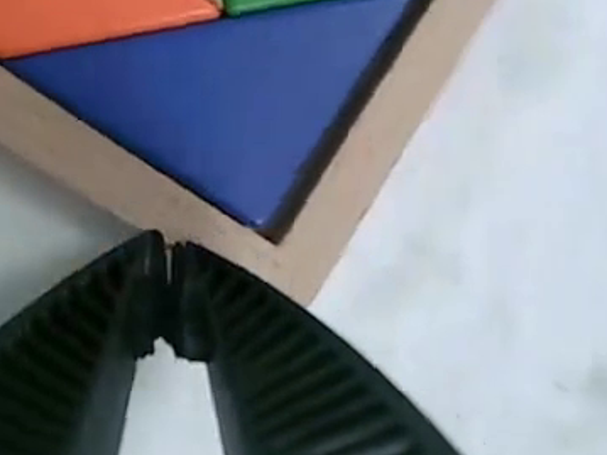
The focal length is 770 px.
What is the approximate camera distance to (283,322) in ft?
0.361

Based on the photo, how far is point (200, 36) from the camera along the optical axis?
0.418ft

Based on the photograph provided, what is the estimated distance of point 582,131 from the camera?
0.514 feet

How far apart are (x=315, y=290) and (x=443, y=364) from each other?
0.099 ft

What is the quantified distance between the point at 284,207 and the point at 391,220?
0.88 inches

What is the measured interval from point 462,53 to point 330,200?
0.120 ft

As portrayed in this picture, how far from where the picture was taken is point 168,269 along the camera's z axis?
127mm

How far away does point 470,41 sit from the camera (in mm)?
143

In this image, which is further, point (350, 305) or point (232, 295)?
point (350, 305)

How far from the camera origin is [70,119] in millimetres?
122

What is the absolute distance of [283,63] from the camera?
0.133 m

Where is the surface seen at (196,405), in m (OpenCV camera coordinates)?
(-0.019, 0.031, 0.137)

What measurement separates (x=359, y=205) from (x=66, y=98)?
0.178ft

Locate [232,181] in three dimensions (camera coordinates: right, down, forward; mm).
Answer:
(-12, -8, 132)

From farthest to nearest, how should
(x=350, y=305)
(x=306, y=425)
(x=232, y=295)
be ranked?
(x=350, y=305), (x=232, y=295), (x=306, y=425)

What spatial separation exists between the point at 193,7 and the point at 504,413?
0.311 ft

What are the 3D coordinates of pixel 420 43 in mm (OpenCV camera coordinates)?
(21, -33, 139)

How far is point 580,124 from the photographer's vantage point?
0.514 ft

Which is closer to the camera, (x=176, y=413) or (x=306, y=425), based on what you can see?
(x=306, y=425)

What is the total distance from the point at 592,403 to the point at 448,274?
3.8 centimetres

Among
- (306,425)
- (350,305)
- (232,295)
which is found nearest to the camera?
(306,425)

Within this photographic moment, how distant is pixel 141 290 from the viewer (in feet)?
0.380

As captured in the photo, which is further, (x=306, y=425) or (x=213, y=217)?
(x=213, y=217)
